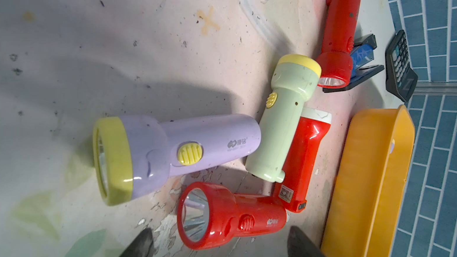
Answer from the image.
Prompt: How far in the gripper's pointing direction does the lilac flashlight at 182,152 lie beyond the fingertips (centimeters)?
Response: about 3.6 cm

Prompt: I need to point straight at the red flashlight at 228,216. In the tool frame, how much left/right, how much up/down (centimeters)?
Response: 0.6 cm to the right / 4.0 cm down

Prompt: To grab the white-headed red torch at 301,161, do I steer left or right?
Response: right

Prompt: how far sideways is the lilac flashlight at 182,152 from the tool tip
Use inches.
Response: 0.9 in to the left

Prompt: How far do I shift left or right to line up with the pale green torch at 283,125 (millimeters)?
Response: 62 mm to the right

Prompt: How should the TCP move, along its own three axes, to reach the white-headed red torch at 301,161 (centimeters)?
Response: 9.5 cm to the right / 5.8 cm down / 12.1 cm forward

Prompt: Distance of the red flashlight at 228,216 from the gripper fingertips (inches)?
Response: about 2.2 in

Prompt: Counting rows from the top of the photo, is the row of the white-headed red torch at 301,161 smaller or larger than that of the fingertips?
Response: smaller

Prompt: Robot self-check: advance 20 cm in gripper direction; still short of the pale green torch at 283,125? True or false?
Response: false

